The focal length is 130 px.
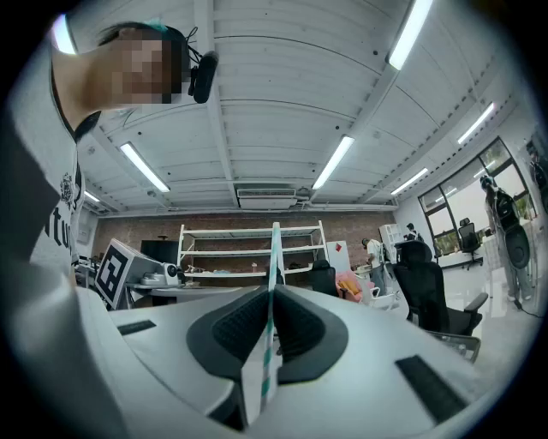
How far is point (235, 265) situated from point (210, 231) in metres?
0.95

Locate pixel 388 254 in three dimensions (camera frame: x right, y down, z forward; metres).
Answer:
(2.574, 0.776, 2.306)

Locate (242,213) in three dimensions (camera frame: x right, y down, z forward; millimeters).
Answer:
(-821, -153, 3336)

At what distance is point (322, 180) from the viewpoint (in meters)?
2.21

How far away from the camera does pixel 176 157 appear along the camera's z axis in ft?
5.95

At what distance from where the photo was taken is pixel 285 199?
2.93 meters

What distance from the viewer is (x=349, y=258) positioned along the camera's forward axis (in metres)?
3.21

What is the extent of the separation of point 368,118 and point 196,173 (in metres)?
2.98

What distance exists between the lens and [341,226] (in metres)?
3.57

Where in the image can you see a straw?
[275, 252]

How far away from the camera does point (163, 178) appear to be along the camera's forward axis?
220.3 centimetres

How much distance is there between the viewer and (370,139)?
1727mm

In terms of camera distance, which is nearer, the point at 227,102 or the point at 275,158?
the point at 227,102

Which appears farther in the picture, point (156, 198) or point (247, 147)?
point (156, 198)

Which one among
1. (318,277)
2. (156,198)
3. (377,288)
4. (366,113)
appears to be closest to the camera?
(366,113)

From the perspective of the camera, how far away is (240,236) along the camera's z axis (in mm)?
2879

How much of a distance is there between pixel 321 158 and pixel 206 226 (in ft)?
9.98

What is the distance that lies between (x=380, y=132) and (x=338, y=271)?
8.999 ft
